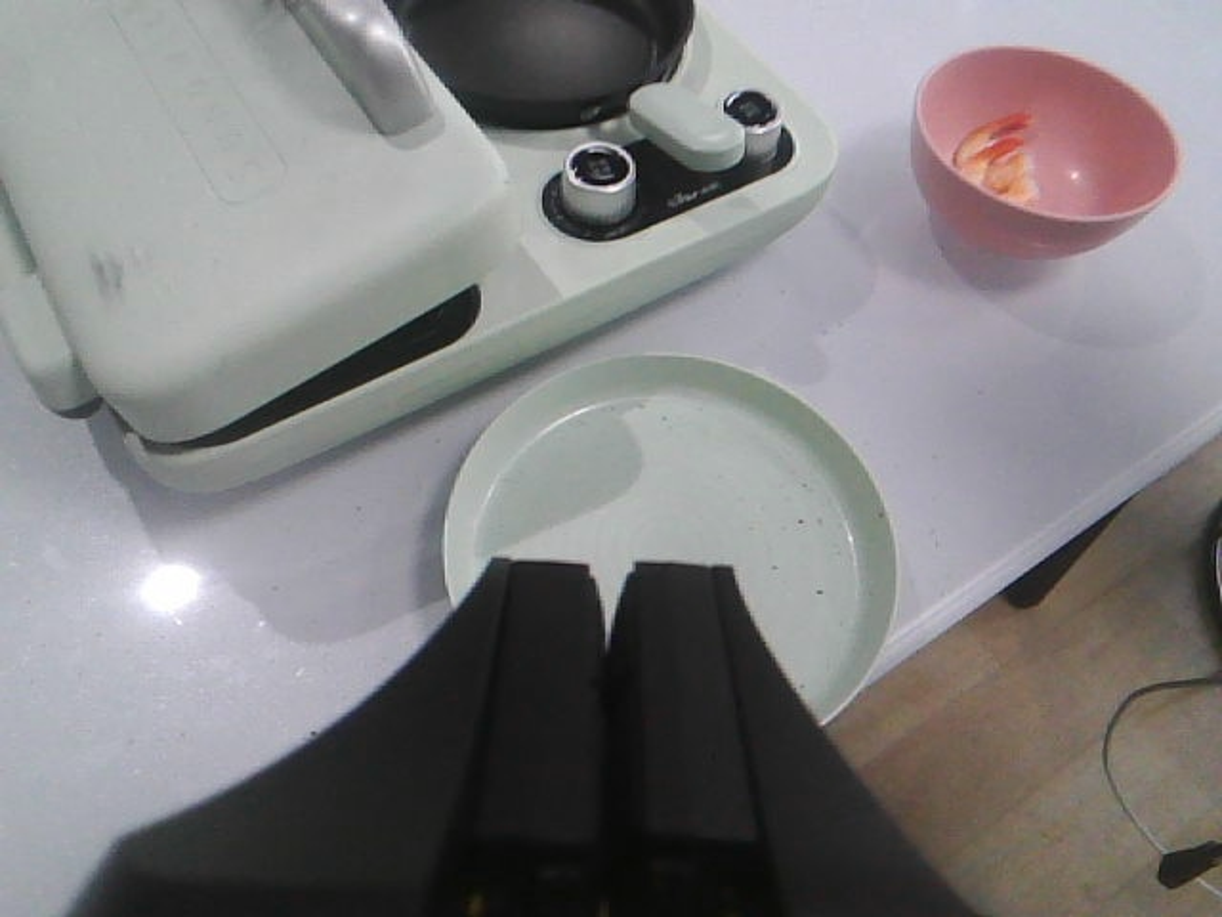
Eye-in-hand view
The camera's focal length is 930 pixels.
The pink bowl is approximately 135 mm in width.
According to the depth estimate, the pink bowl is 516 mm from the camera.
